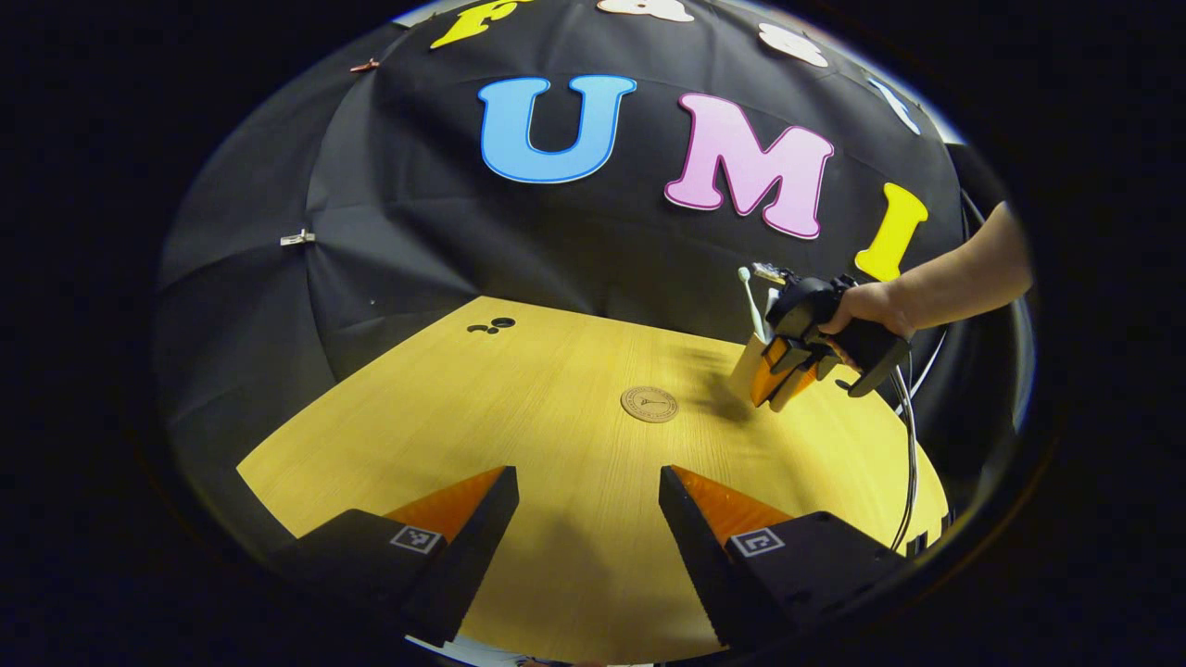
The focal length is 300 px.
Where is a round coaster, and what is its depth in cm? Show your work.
Position in the image: (649, 401)
Edges: (621, 399), (677, 409)
Apparent size = √((677 − 621)² + (409 − 399)²) = 57 px
Real size ≈ 8.8 cm
Depth = focal length × real size ÷ apparent size = 300 × 8.8 ÷ 57 = 46.3 cm
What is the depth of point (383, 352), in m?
0.65
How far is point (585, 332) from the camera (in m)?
0.64
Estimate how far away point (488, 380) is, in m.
0.43
